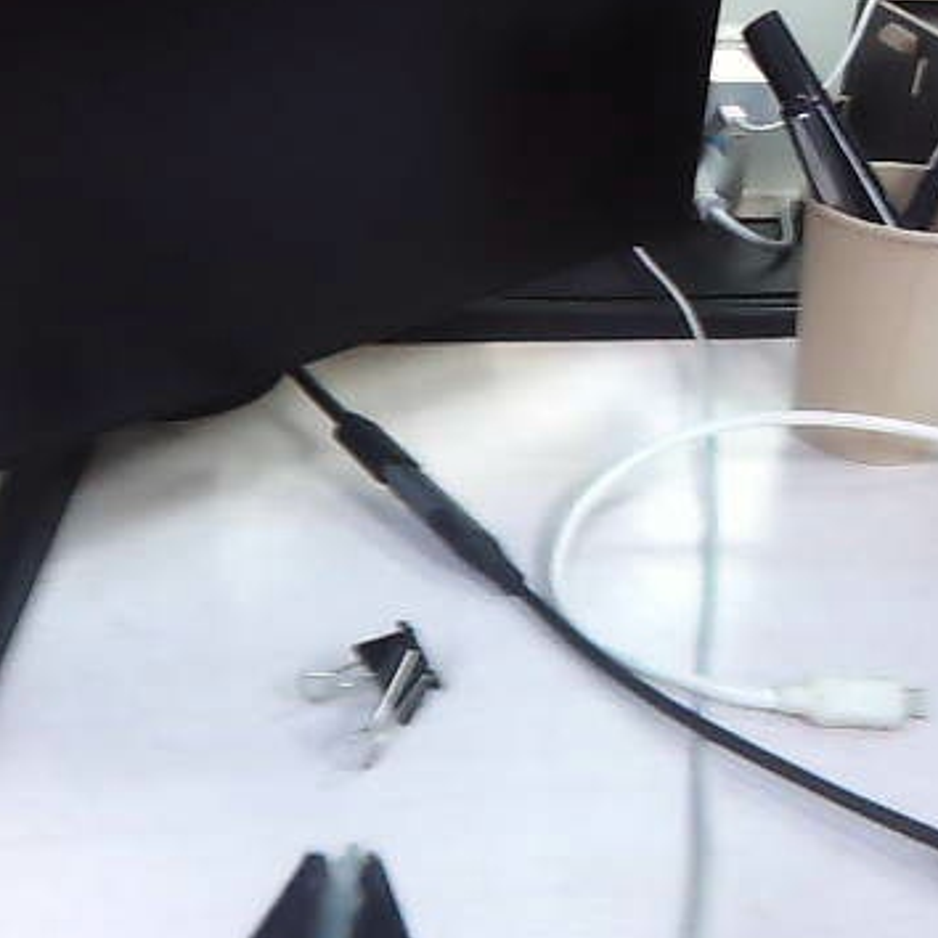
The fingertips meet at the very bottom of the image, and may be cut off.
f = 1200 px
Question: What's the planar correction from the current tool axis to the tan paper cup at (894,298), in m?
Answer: Go 0.151 m to the right and 0.083 m down.

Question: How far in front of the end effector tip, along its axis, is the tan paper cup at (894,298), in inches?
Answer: Close to 12.2 in.

